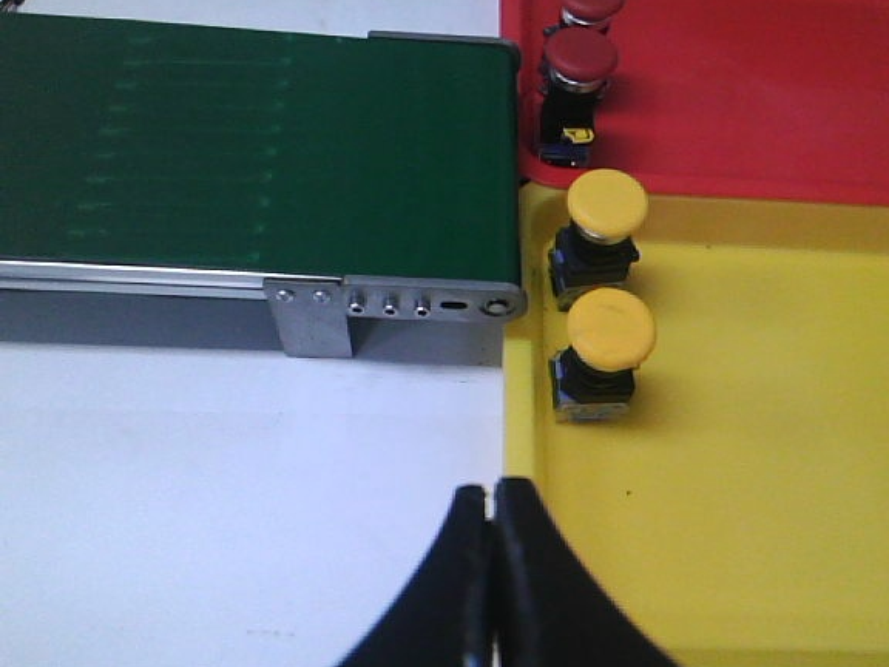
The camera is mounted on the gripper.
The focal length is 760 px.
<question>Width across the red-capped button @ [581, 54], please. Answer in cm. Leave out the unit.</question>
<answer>3.7</answer>
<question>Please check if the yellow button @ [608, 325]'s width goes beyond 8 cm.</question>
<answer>Nope</answer>
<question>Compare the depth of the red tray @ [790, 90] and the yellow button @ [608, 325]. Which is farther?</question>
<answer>red tray</answer>
